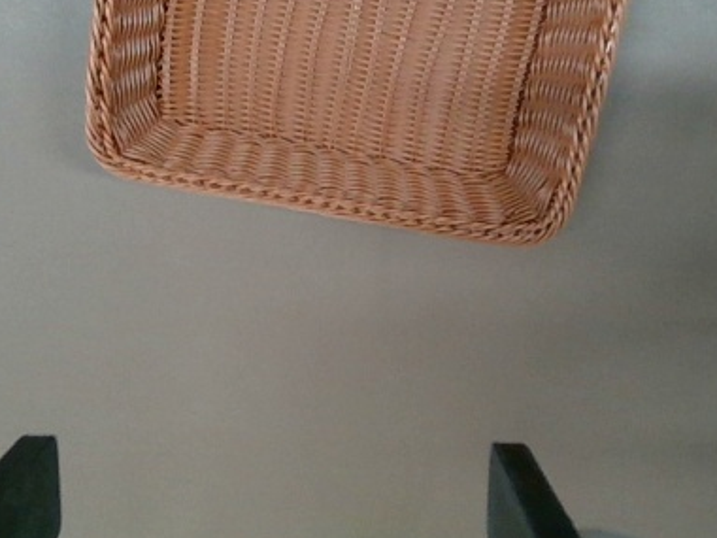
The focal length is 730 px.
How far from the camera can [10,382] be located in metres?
0.609

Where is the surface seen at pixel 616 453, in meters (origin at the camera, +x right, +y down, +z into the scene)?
(0.224, 0.160, 0.666)

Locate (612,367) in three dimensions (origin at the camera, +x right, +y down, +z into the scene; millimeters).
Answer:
(213, 82, 637)

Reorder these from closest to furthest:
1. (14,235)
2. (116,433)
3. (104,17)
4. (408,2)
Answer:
1. (104,17)
2. (408,2)
3. (14,235)
4. (116,433)

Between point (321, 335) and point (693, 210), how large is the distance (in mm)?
316

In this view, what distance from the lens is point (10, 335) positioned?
0.595m

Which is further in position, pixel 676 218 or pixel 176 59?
pixel 676 218

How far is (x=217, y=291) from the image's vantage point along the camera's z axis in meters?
0.594

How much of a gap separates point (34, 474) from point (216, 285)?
457 mm

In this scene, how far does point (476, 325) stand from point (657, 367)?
0.530 ft

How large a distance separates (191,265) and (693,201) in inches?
15.92

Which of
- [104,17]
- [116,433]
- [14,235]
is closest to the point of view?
[104,17]

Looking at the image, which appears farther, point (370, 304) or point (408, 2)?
point (370, 304)

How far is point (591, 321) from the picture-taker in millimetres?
622

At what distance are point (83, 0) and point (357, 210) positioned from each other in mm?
253

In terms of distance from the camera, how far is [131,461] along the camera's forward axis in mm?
641

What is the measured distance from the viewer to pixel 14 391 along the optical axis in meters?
0.612

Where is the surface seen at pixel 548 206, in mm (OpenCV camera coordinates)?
(135, -45, 528)

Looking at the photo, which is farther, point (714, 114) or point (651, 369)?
point (651, 369)

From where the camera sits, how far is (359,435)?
0.645 metres

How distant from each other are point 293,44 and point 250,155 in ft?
0.292

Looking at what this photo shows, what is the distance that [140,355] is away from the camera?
0.609 metres

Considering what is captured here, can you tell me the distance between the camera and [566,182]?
20.34 inches
